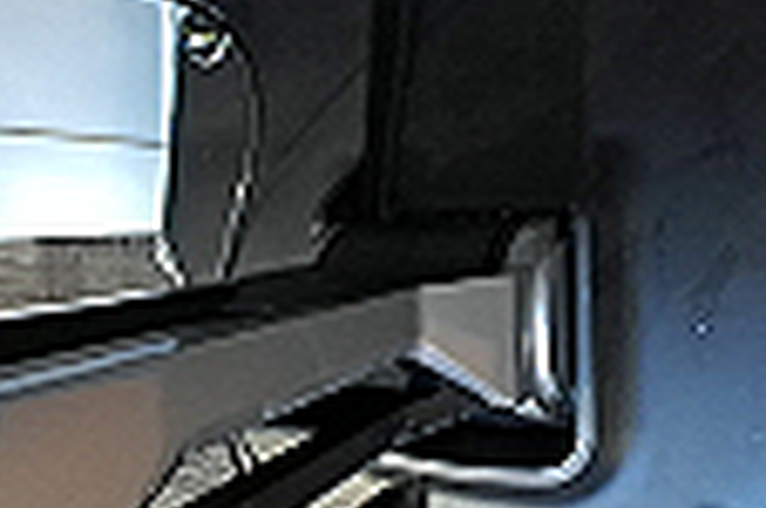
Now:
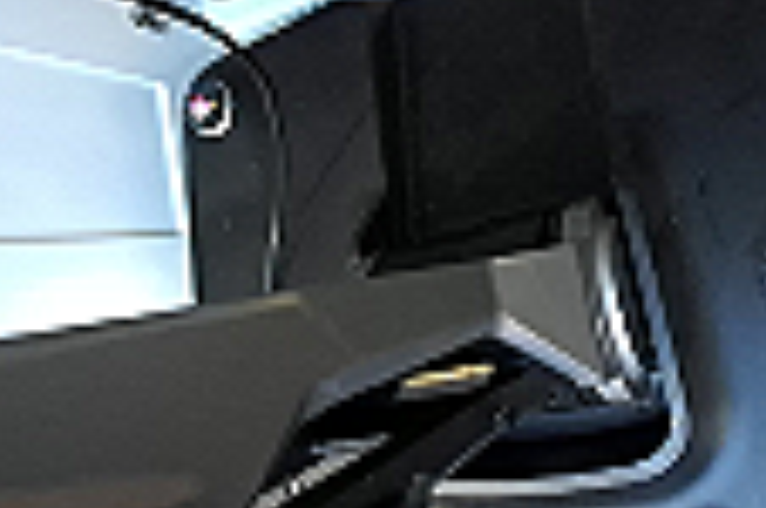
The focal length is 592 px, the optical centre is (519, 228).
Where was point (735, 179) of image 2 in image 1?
[691, 226]
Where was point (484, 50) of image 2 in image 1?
[485, 36]
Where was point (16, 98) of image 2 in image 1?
out of view
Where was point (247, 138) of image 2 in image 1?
[237, 75]
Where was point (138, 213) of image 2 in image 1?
[125, 120]
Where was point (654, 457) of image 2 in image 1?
[563, 464]
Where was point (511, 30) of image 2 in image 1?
[516, 22]
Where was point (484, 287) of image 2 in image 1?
[409, 315]
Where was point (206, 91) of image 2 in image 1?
[203, 22]
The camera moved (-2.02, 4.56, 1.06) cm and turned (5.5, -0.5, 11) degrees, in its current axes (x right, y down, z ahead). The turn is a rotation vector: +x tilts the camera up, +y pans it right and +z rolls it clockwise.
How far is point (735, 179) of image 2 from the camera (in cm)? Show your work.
In image 1: (691, 226)
Lens distortion: small
Without the rotation = (691, 226) rotated by (-5.5, 0.5, -11) degrees = (699, 249)
Disparity in y = 249 - 179 = 70 px
Pixels from centre = 249 - 228 = 21 px
Depth = (focal length * move down - pixels from centre * move ahead) / disparity = (592 * 4.56 - 21 * 1.06) / 70 = (2699.52 - 22.26) / 70 = 2677.26 / 70 = 38.2 cm
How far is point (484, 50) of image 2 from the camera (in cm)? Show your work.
In image 1: (485, 36)
Lens distortion: small
Without the rotation = (485, 36) rotated by (-5.5, 0.5, -11) degrees = (461, 106)
Disparity in y = 106 - 50 = 56 px
Pixels from centre = 106 - 228 = -122 px
Depth = (focal length * move down - pixels from centre * move ahead) / disparity = (592 * 4.56 - (-122) * 1.06) / 56 = (2699.52 - (-129.32)) / 56 = 2828.84 / 56 = 50.5 cm
